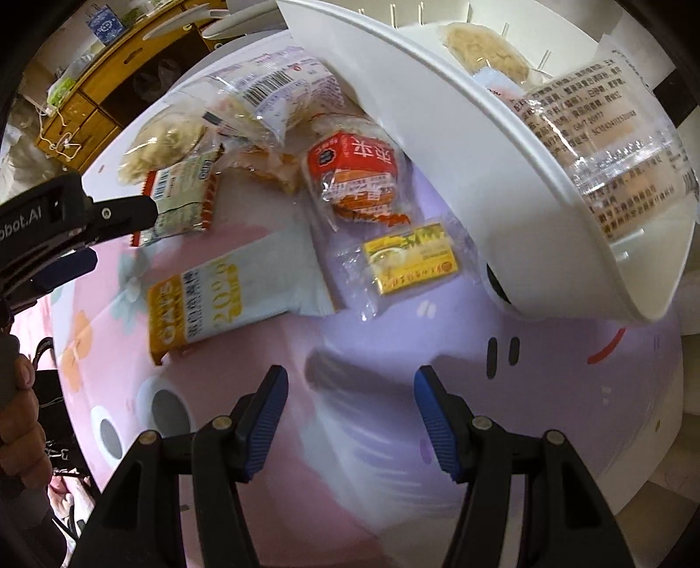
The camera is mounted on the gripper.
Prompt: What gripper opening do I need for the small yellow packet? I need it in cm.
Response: For the small yellow packet, the width is 2.5 centimetres.

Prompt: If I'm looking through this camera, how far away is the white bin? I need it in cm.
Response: The distance from the camera to the white bin comes out to 9.6 centimetres.

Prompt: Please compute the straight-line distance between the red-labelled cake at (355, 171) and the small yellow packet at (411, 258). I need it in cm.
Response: The distance from the red-labelled cake to the small yellow packet is 5.1 centimetres.

